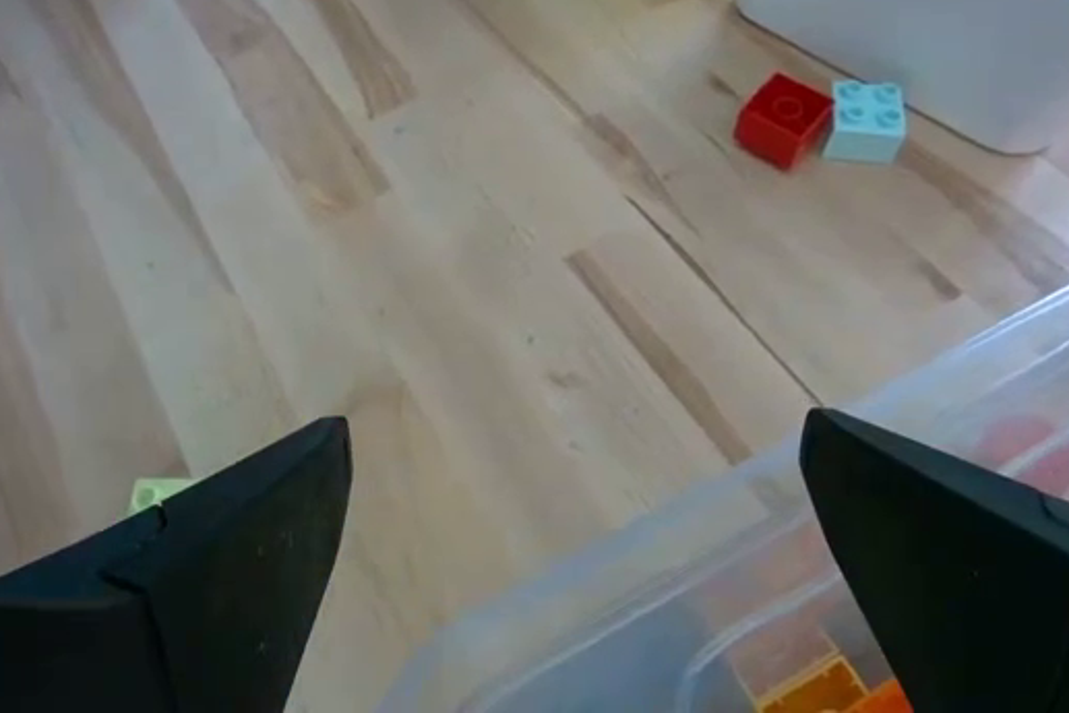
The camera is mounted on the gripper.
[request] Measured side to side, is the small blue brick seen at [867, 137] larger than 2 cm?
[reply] Yes.
